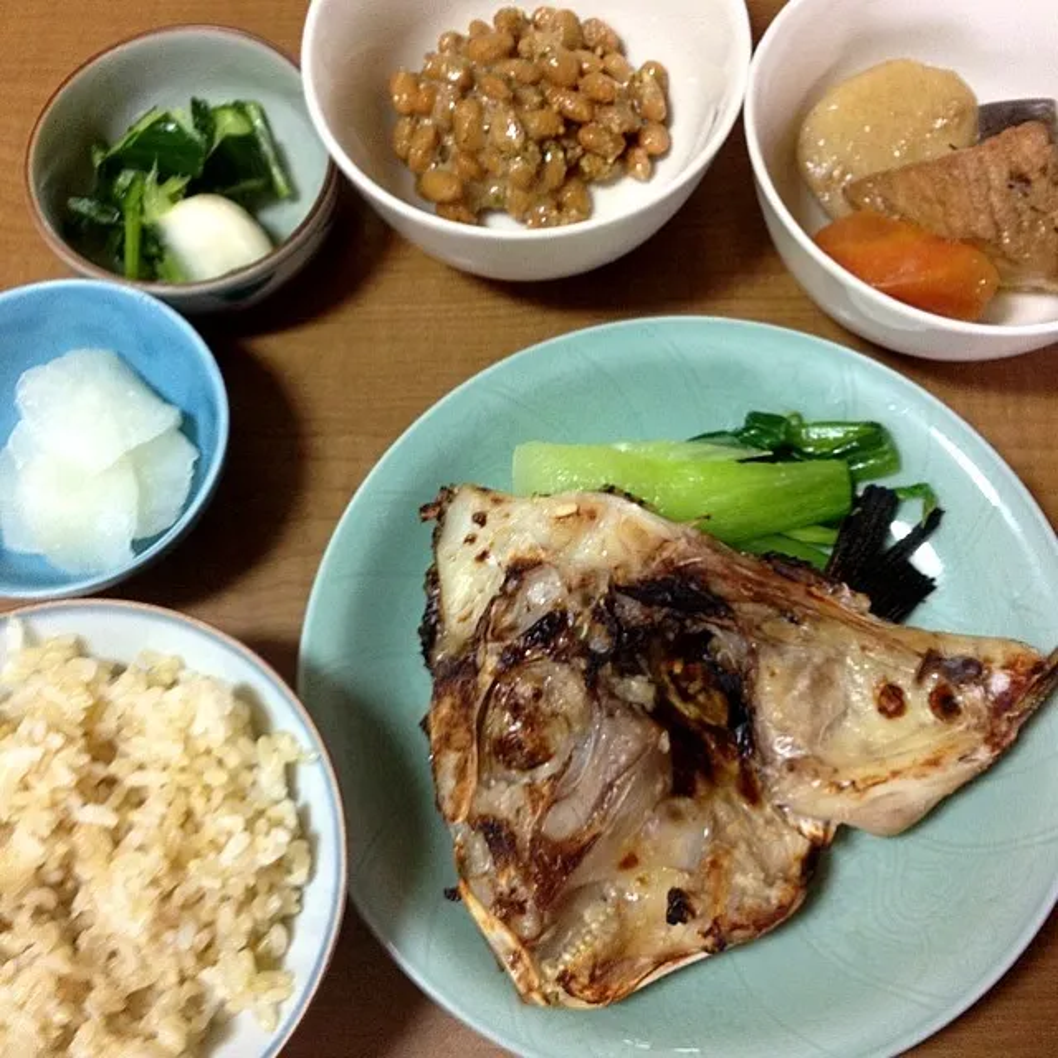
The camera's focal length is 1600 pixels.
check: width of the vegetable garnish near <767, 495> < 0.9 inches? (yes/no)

no

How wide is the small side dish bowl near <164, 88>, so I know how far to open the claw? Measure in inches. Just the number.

3.6

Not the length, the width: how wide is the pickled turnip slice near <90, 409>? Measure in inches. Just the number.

1.9

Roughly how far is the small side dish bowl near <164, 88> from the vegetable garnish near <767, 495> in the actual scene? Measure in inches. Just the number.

8.9

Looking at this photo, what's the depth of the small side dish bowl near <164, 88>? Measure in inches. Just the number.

19.5

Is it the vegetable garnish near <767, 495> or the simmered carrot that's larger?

vegetable garnish

